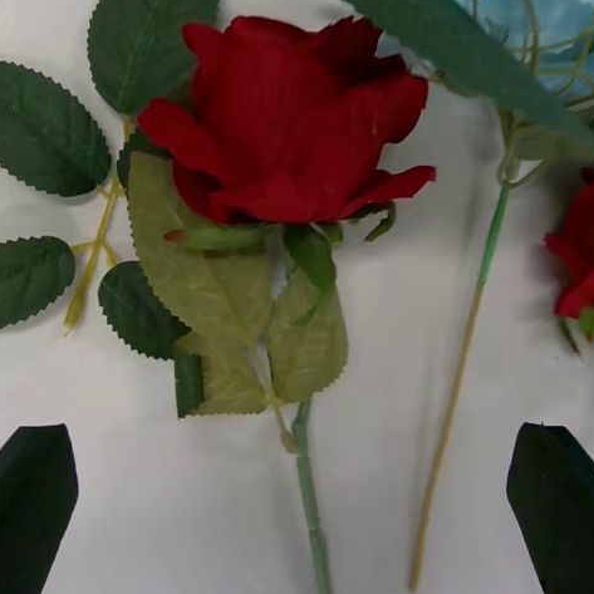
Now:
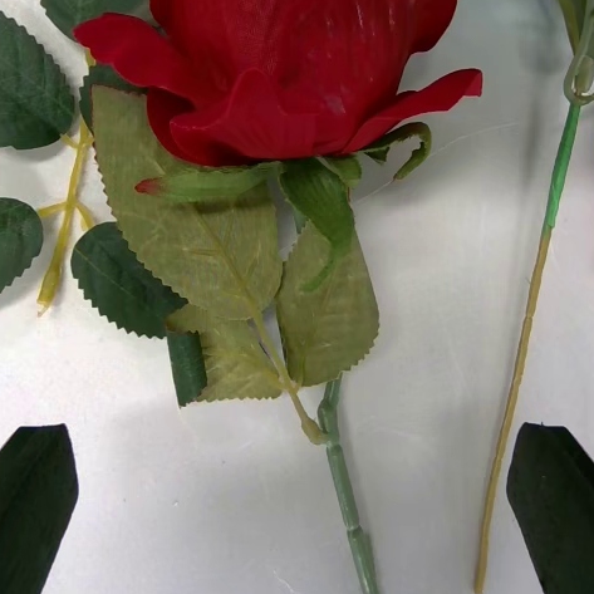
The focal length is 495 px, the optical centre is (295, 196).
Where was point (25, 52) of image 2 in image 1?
[76, 117]
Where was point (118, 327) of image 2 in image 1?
[132, 348]
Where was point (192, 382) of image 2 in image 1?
[192, 397]
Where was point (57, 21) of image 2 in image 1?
[104, 95]
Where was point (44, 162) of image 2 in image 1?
[79, 206]
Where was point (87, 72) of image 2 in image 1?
[126, 138]
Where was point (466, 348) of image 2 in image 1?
[413, 378]
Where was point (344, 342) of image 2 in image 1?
[319, 367]
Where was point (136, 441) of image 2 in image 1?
[136, 447]
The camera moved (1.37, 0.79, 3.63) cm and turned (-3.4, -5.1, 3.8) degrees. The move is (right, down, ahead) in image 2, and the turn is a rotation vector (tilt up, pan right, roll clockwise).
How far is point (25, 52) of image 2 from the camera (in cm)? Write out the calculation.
Same point in image 1: (76, 117)
Lens distortion: small
Without the rotation = (76, 117) rotated by (3.4, 5.1, -3.8) degrees = (119, 103)
Shift in x = 119 - 25 = 94 px
Pixels from centre = 119 - 295 = -176 px
Depth = (focal length * move right - pixels from centre * move ahead) / shift = (495 * 1.37 - (-176) * 3.63) / 94 = (678.15 - (-638.88)) / 94 = 1317.03 / 94 = 14.0 cm
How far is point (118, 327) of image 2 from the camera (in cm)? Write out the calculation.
Same point in image 1: (132, 348)
Lens distortion: small
Without the rotation = (132, 348) rotated by (3.4, 5.1, -3.8) degrees = (191, 322)
Shift in x = 191 - 118 = 73 px
Pixels from centre = 191 - 295 = -104 px
Depth = (focal length * move right - pixels from centre * move ahead) / shift = (495 * 1.37 - (-104) * 3.63) / 73 = (678.15 - (-377.52)) / 73 = 1055.67 / 73 = 14.5 cm
